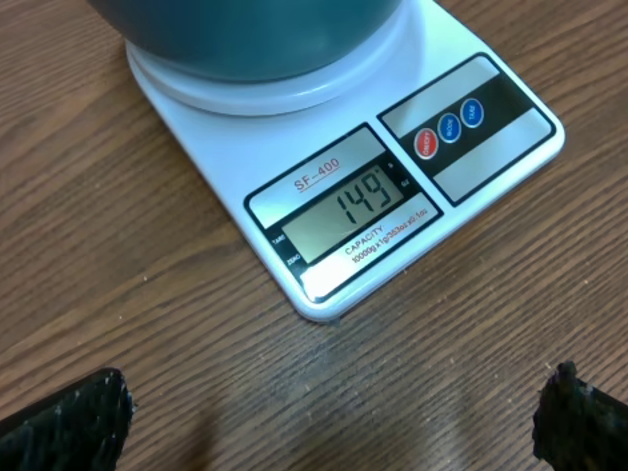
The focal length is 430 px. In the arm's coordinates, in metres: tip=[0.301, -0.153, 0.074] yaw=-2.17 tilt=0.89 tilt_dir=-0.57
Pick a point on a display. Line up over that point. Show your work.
Display: at (364, 195)
Going straight down, the gripper lands at: (345, 414)
Gap right in the picture ≈ 0.008 m
Gap up in the picture ≈ 0.087 m
Picture right, in the arm's axes = (cos(yaw), sin(yaw)) = (cos(-2.17), sin(-2.17)) = (-0.564, -0.826)
Picture up, in the arm's axes = (-sin(yaw), cos(yaw)) = (0.826, -0.564)
Move = gap right · picture right + gap up · picture up = 0.008 · (-0.564, -0.826) + 0.087 · (0.826, -0.564) = (0.067, -0.056) m
Goal = tip + move = (0.301, -0.153) + (0.067, -0.056) = (0.368, -0.209) m
Length of the move = √(0.067² + (-0.056)²) = 0.087 m
Lined up already (within 0.02 m)? 0.087 ≥ 0.02, so no
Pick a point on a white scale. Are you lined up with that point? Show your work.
White scale: at (356, 155)
Going straight down, the gripper lands at: (345, 414)
Gap right in the picture ≈ 0.005 m
Gap up in the picture ≈ 0.105 m
Picture right, in the arm's axes = (cos(yaw), sin(yaw)) = (cos(-2.17), sin(-2.17)) = (-0.564, -0.826)
Picture up, in the arm's axes = (-sin(yaw), cos(yaw)) = (0.826, -0.564)
Move = gap right · picture right + gap up · picture up = 0.005 · (-0.564, -0.826) + 0.105 · (0.826, -0.564) = (0.084, -0.063) m
Goal = tip + move = (0.301, -0.153) + (0.084, -0.063) = (0.385, -0.216) m
Length of the move = √(0.084² + (-0.063)²) = 0.105 m
Lined up (within 0.02 m)? 0.105 ≥ 0.02, so no
